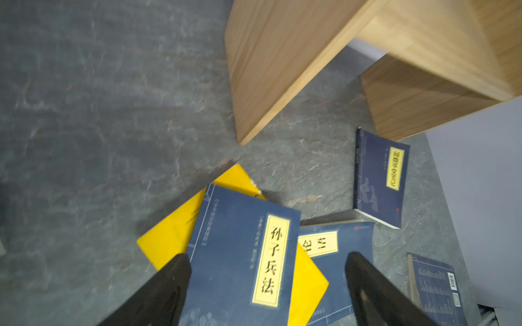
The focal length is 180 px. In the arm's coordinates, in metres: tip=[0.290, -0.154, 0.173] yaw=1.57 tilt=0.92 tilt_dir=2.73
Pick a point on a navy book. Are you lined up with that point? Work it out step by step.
Navy book: at (242, 248)
Going straight down, the gripper lands at: (206, 248)
Gap right in the image ≈ 0.042 m
Gap up in the image ≈ -0.002 m
Image right, in the arm's axes = (cos(yaw), sin(yaw)) = (cos(1.57), sin(1.57)) = (0.001, 1.000)
Image up, in the arm's axes = (-sin(yaw), cos(yaw)) = (-1.000, 0.001)
Move = gap right × image right + gap up × image up = 0.042 × (0.001, 1.000) + (-0.002) × (-1.000, 0.001) = (0.002, 0.042) m
Target = tip + move = (0.290, -0.154) + (0.002, 0.042) = (0.292, -0.112) m
Length of the move = √(0.002² + 0.042²) = 0.042 m
Lined up (within 0.02 m)? 0.042 ≥ 0.02, so no
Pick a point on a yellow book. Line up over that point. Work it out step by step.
Yellow book: at (164, 242)
Going straight down, the gripper lands at: (206, 248)
Gap right in the image ≈ -0.043 m
Gap up in the image ≈ 0.007 m
Image right, in the arm's axes = (cos(yaw), sin(yaw)) = (cos(1.57), sin(1.57)) = (0.001, 1.000)
Image up, in the arm's axes = (-sin(yaw), cos(yaw)) = (-1.000, 0.001)
Move = gap right × image right + gap up × image up = -0.043 × (0.001, 1.000) + 0.007 × (-1.000, 0.001) = (-0.007, -0.043) m
Target = tip + move = (0.290, -0.154) + (-0.007, -0.043) = (0.283, -0.197) m
Length of the move = √((-0.007)² + (-0.043)²) = 0.044 m
Lined up already (within 0.02 m)? 0.044 ≥ 0.02, so no
